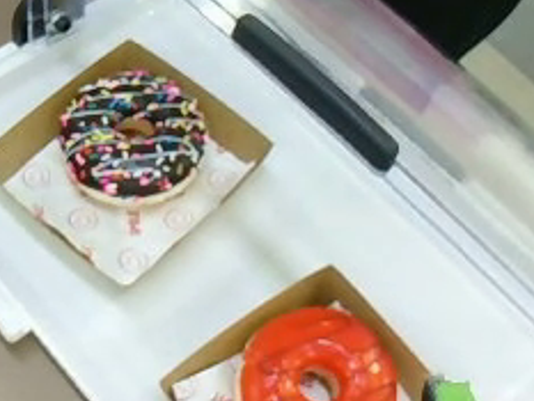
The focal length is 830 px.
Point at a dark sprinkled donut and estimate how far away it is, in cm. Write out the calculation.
Location: (134, 131)
Edges: (66, 153), (201, 119)
Size in pixels = √((201 − 66)² + (153 − 119)²) = 139 px
Physical size ≈ 8.8 cm
Distance from the camera = focal length × physical size / size in pixels = 830 × 8.8 / 139 = 52.5 cm
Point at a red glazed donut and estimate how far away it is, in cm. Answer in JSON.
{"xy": [322, 342], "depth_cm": 45.1}
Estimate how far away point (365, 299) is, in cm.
47.3
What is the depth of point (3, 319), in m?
0.460
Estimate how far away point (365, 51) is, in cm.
37.3
